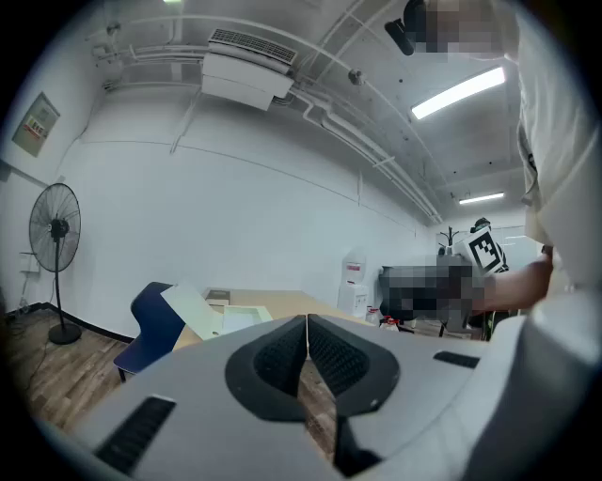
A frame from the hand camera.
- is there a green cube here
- no
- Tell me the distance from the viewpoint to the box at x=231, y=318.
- It's roughly 0.66 m from the lens.
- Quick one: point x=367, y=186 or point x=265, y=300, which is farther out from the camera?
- I'd go with point x=367, y=186.
